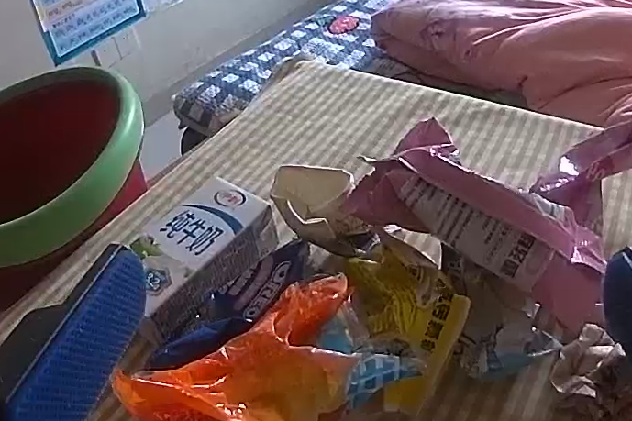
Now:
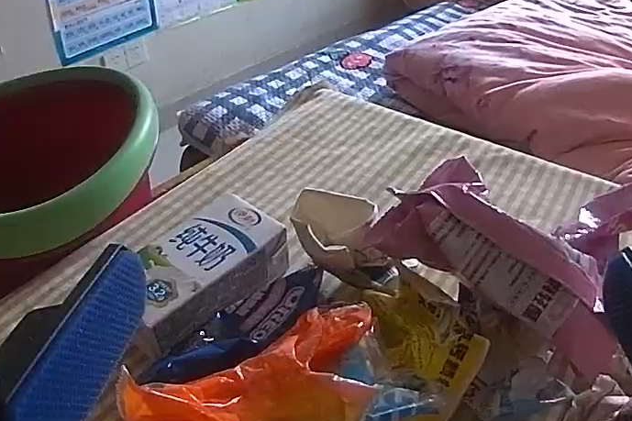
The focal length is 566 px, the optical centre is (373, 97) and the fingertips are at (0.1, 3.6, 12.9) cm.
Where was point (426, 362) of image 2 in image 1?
[409, 325]
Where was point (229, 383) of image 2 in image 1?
[215, 365]
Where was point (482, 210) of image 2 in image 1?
[450, 172]
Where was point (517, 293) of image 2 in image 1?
[492, 250]
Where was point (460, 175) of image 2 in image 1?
[429, 138]
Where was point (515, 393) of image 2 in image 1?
[501, 348]
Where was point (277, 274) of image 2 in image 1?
[266, 251]
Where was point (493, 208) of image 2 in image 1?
[461, 169]
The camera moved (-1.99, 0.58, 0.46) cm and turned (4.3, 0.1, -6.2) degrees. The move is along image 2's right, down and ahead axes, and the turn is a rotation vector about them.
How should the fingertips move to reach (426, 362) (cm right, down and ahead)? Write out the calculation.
In image 1: (409, 325)
Lens distortion: too large to triangulate
Estimated depth ≈ 23.8 cm
Right of the camera ≈ 2.4 cm
Down from the camera ≈ 12.1 cm
From the fingertips = (right, down, depth) − fingertips = (2.4, 12.1, 23.8) − (0.1, 3.6, 12.9) = (2.3, 8.5, 10.9) cm
Between the fingers? no
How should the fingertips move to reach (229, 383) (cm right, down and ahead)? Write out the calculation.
In image 1: (215, 365)
Lens distortion: too large to triangulate
Estimated depth ≈ 18.1 cm
Right of the camera ≈ -5.2 cm
Down from the camera ≈ 10.3 cm
From the fingertips = (right, down, depth) − fingertips = (-5.2, 10.3, 18.1) − (0.1, 3.6, 12.9) = (-5.3, 6.7, 5.2) cm
Between the fingers? no
